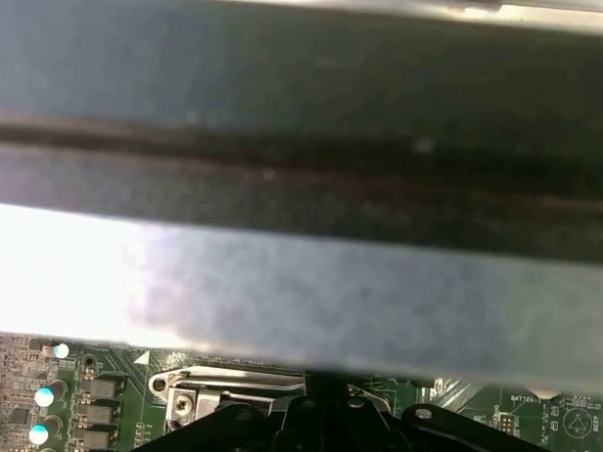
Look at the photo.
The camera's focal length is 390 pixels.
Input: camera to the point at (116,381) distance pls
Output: 6.5 inches
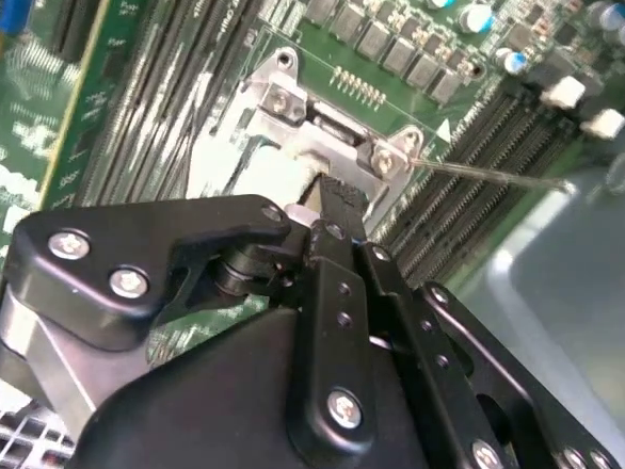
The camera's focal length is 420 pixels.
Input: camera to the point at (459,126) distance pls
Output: 6.4 inches
